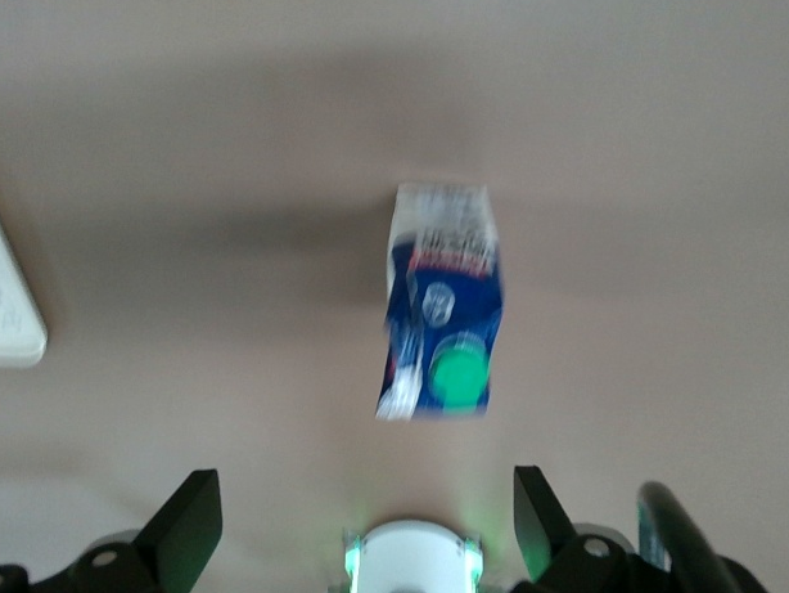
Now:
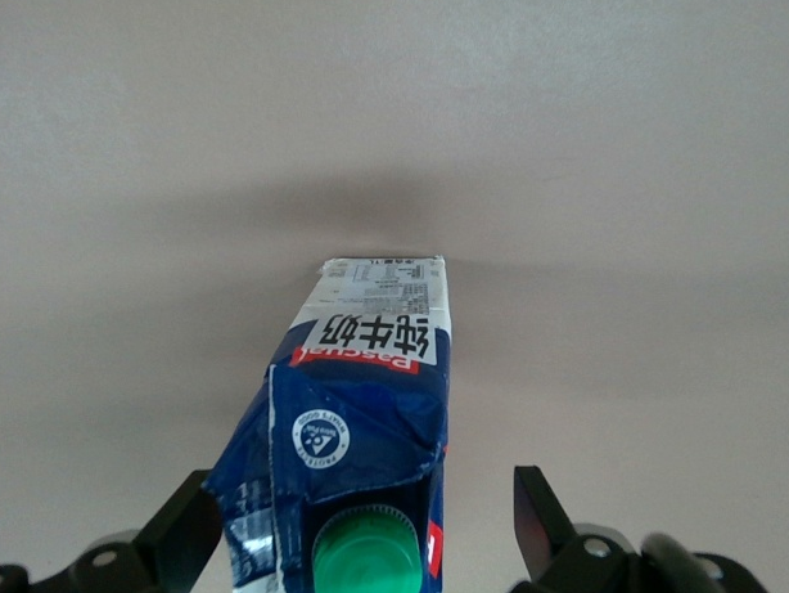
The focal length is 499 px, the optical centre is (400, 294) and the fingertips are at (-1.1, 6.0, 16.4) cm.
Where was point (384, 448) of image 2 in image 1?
[471, 313]
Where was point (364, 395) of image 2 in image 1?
[458, 283]
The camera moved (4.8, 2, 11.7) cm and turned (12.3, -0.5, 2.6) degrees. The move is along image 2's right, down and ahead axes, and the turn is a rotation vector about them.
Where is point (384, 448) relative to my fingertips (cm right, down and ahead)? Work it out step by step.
Same point in image 1: (471, 313)
Lens distortion: small
Without the rotation = (471, 313) rotated by (-12.3, 0.5, -2.6) degrees = (481, 419)
Parallax in x = 481 − 384 = 97 px
Pixels from centre = 481 − 400 = 81 px
Depth = (focal length × move right − pixels from centre × move ahead) / parallax = (499 × 4.8 − 81 × 11.7) / 97 = (2395.2 − 947.7) / 97 = 1447.5 / 97 = 14.9 cm
Right of the camera = (x − centre x) × depth / focal length = (384 − 400) × 14.9 / 499 = -0.5 cm
Down from the camera = (y − centre y) × depth / focal length = (448 − 294) × 14.9 / 499 = 4.6 cm
From the fingertips = (right, down, depth) − fingertips = (-0.5, 4.6, 14.9) − (-1.1, 6.0, 16.4) = (0.6, -1.4, -1.5) cm
Would the fingertips close on that exact spot? maybe
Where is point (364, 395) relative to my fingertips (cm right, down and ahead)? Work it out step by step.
Same point in image 1: (458, 283)
Lens distortion: small
Without the rotation = (458, 283) rotated by (-12.3, 0.5, -2.6) degrees = (465, 389)
Parallax in x = 465 − 364 = 101 px
Pixels from centre = 465 − 400 = 65 px
Depth = (focal length × move right − pixels from centre × move ahead) / parallax = (499 × 4.8 − 65 × 11.7) / 101 = (2395.2 − 760.5) / 101 = 1634.7 / 101 = 16.2 cm
Right of the camera = (x − centre x) × depth / focal length = (364 − 400) × 16.2 / 499 = -1.2 cm
Down from the camera = (y − centre y) × depth / focal length = (395 − 294) × 16.2 / 499 = 3.3 cm
From the fingertips = (right, down, depth) − fingertips = (-1.2, 3.3, 16.2) − (-1.1, 6.0, 16.4) = (-0.1, -2.7, -0.2) cm
Would the fingertips close on that exact spot? no
